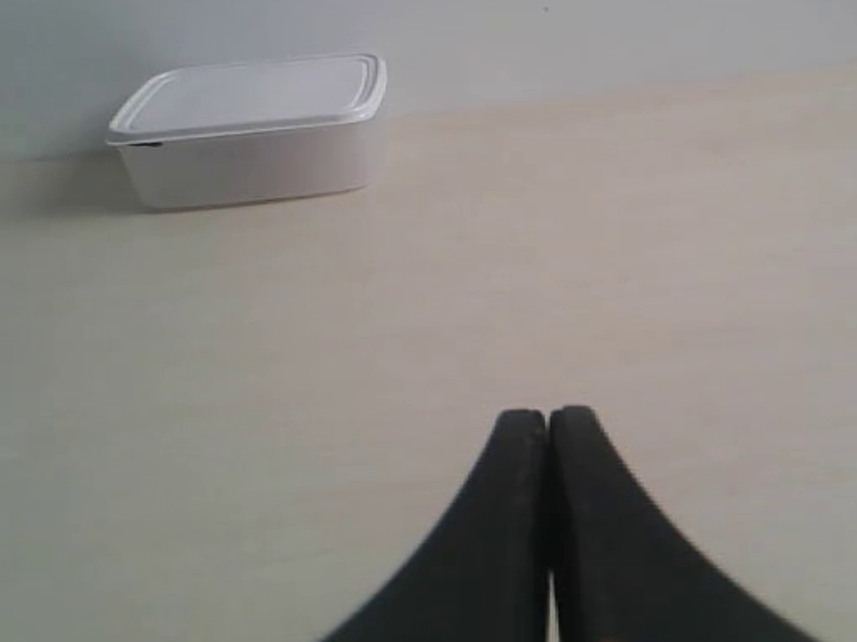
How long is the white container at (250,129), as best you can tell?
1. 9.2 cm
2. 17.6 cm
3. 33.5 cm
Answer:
2
